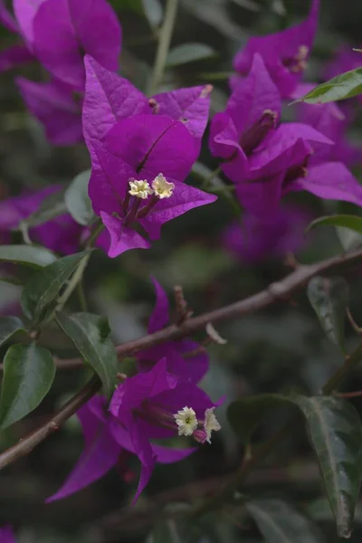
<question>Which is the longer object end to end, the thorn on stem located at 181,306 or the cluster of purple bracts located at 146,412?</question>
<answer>the cluster of purple bracts</answer>
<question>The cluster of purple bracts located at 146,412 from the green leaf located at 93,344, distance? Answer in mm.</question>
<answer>35 millimeters</answer>
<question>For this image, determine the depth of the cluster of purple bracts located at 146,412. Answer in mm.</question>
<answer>363 millimeters</answer>
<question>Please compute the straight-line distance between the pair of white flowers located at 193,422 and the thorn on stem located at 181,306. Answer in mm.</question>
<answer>45 millimeters</answer>
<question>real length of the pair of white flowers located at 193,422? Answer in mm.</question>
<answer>15 millimeters</answer>
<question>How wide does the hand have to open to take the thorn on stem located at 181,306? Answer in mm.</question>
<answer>4 millimeters</answer>
